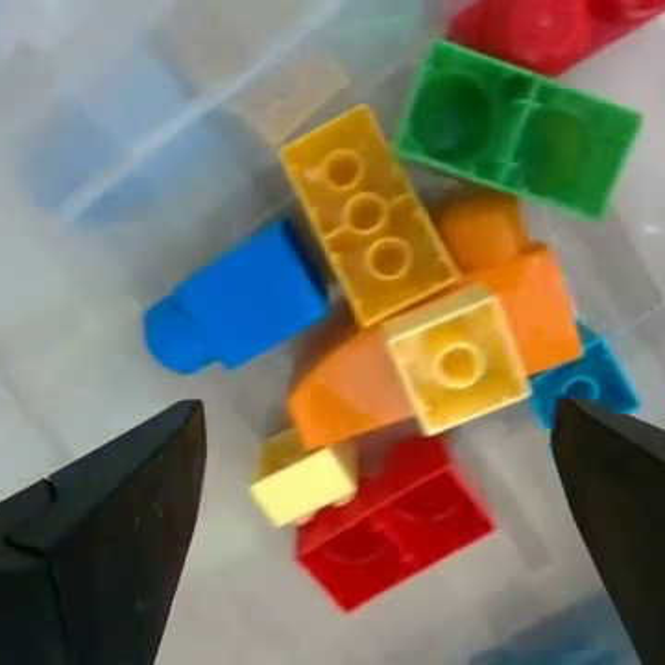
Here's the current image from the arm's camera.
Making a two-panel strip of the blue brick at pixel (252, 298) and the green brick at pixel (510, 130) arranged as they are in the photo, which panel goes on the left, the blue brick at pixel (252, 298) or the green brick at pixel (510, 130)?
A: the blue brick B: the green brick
A
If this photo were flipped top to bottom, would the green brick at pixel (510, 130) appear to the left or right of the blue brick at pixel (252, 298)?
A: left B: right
B
